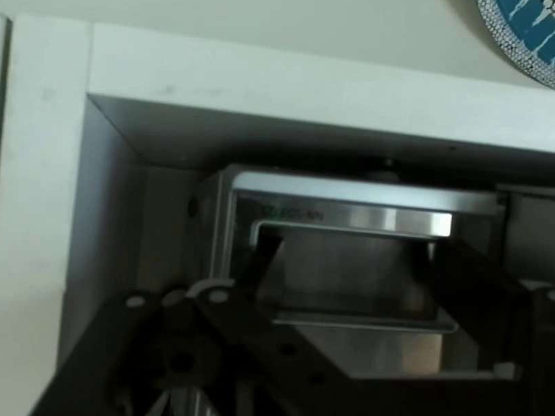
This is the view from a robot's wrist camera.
From the camera, how far is the spot at pixel (440, 41)?
Answer: 547 millimetres
Now determine: the control strip seen at (341, 213) or the spot at pixel (354, 405), which is farther from the camera?
Answer: the control strip seen at (341, 213)
The spot at pixel (540, 202) — depth?
Answer: 158 millimetres
